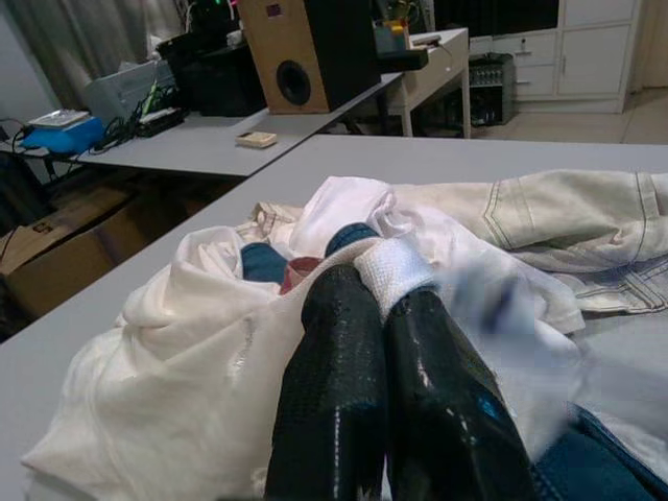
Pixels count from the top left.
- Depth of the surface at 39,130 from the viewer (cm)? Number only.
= 126.5
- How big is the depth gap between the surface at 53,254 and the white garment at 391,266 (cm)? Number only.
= 104.5
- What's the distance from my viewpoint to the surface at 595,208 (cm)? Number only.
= 40.8
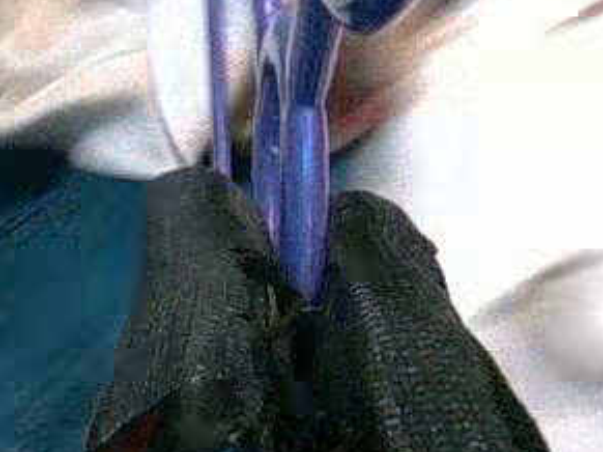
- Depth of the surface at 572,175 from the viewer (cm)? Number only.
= 26.1
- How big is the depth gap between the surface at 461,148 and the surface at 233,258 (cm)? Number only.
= 19.5
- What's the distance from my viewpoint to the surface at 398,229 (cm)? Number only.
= 8.6
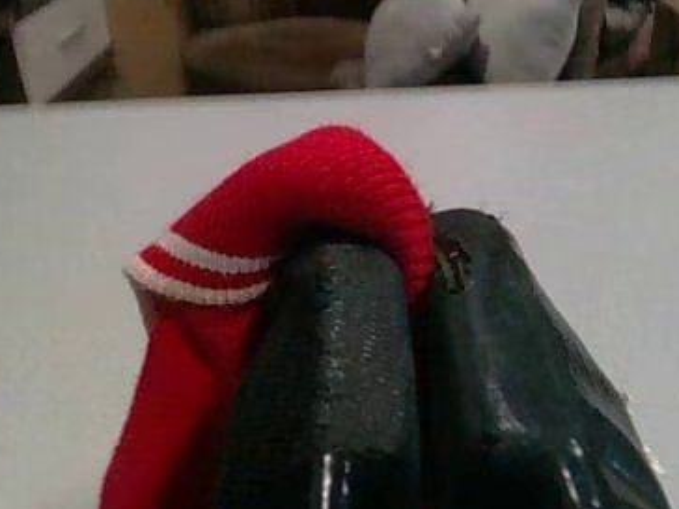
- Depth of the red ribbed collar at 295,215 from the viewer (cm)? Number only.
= 8.1
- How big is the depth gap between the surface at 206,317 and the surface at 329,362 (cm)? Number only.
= 2.3
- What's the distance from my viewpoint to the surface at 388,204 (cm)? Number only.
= 7.8
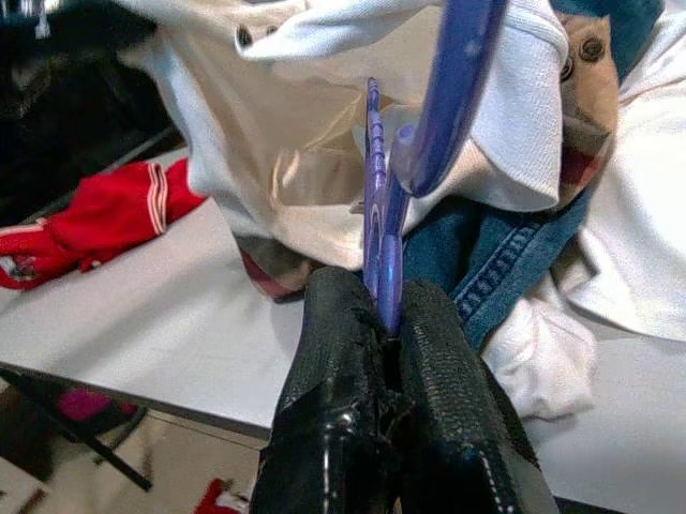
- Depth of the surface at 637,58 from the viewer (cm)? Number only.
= 23.7
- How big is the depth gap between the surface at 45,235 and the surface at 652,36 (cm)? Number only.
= 34.9
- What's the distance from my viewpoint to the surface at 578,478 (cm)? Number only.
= 14.7
